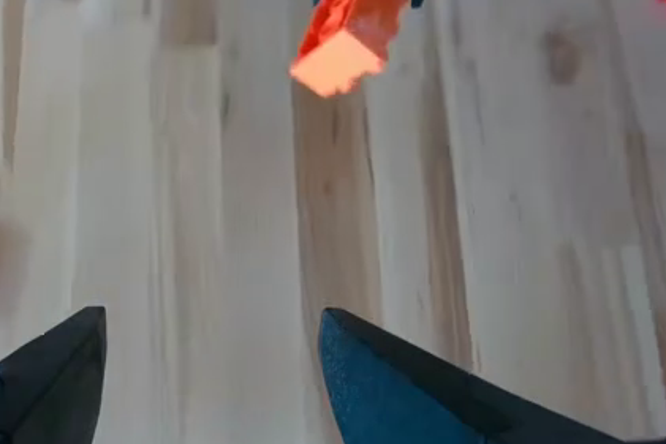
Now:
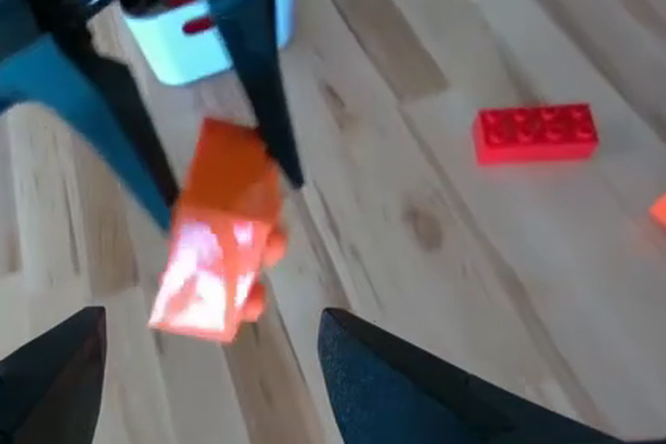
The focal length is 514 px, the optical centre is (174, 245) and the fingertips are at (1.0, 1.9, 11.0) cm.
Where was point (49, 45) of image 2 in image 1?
out of view
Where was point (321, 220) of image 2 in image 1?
[445, 21]
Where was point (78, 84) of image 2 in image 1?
out of view
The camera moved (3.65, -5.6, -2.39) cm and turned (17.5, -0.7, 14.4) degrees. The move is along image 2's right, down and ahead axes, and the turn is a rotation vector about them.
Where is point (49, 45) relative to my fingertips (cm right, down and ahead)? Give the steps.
Match in image 1: out of view, so can't triangulate
Depth by eye ≈ 15.3 cm
Right of the camera = (x − centre x) × depth / focal length = (49 − 174) × 15.3 / 514 = -3.7 cm
Down from the camera = (y − centre y) × depth / focal length = (45 − 245) × 15.3 / 514 = -6.0 cm
Offset = (right, down, depth) − fingertips = (-3.7, -6.0, 15.3) − (1.0, 1.9, 11.0) = (-4.7, -7.9, 4.3) cm
Between the fingers? no
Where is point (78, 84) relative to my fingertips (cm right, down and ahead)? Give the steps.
Match in image 1: out of view, so can't triangulate
Depth by eye ≈ 15.8 cm
Right of the camera = (x − centre x) × depth / focal length = (78 − 174) × 15.8 / 514 = -3.0 cm
Down from the camera = (y − centre y) × depth / focal length = (84 − 245) × 15.8 / 514 = -4.9 cm
Offset = (right, down, depth) − fingertips = (-3.0, -4.9, 15.8) − (1.0, 1.9, 11.0) = (-4.0, -6.8, 4.8) cm
Between the fingers? no
